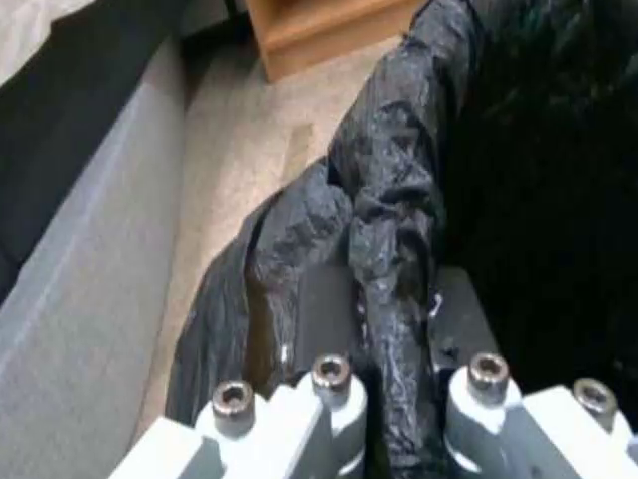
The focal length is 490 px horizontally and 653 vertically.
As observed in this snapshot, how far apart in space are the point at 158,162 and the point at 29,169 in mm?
288

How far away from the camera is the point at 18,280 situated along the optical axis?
0.476 metres

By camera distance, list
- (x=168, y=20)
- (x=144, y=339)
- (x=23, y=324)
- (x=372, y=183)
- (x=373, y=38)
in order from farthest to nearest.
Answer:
(x=373, y=38) > (x=168, y=20) > (x=144, y=339) > (x=23, y=324) > (x=372, y=183)

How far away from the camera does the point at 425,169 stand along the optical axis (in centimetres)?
13.2

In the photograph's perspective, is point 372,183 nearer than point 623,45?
Yes

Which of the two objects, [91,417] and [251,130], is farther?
[251,130]

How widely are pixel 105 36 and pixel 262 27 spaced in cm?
43.5

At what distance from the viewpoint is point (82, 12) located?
2.056 ft

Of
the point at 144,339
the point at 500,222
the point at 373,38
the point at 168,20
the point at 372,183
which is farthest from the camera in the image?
the point at 373,38

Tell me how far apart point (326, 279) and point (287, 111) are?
87.8 cm

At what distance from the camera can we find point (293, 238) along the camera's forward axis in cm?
14.6

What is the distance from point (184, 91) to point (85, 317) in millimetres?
733

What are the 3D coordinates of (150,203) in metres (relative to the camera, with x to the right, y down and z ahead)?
(-0.243, -0.039, 0.716)

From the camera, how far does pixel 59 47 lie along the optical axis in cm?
57.3

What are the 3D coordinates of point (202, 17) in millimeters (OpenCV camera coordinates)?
(-315, -450, 1343)

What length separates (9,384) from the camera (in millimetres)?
416

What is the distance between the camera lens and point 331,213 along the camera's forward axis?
144 millimetres

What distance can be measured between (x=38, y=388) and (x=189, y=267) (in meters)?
0.316

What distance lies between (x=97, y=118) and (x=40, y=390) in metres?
0.296

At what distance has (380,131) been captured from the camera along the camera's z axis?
0.138 meters

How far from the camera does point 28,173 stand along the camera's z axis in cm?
50.8

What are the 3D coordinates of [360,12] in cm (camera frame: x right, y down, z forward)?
(8.7, -35.2, 102.1)

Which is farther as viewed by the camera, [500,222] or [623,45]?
[500,222]
